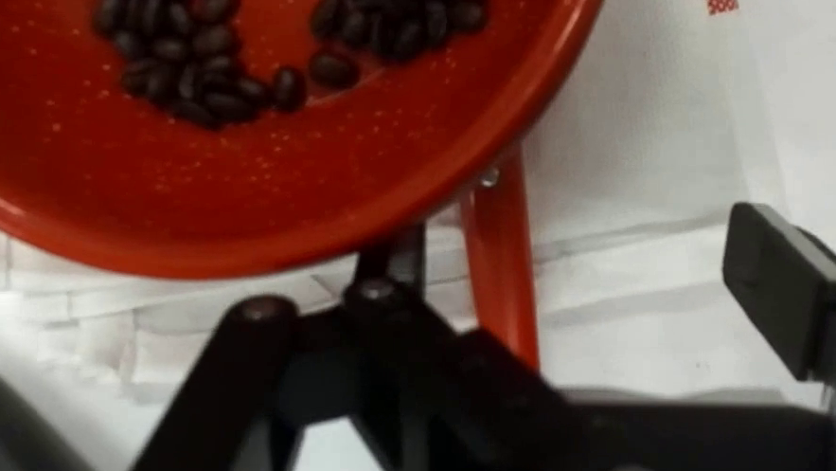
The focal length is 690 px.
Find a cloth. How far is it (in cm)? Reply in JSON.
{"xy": [635, 138], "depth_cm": 19.0}
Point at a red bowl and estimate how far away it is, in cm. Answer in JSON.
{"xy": [77, 187], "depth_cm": 15.7}
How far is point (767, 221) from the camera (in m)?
0.15
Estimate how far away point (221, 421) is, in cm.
9.0
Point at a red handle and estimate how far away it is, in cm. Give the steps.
Pixel: (502, 252)
Edges: (469, 264), (531, 258)
Span in pixels = sqrt((531 - 469)^2 + (264 - 258)^2) = 62 px
Physical span ≈ 1.6 cm
Distance from the camera = focal length * physical span / span in pixels = 690 * 1.6 / 62 = 17.8 cm
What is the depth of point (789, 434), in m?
0.09
